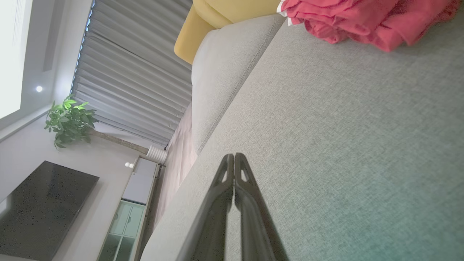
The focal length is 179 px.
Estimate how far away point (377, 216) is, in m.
0.108
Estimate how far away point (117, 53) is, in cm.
307.4
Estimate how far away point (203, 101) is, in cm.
72.7
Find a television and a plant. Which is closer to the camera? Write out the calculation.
Television: at (40, 206), depth ≈ 192.6 cm
Plant: at (69, 119), depth ≈ 283.1 cm
Compare the depths: 192.6 < 283.1
Answer: television
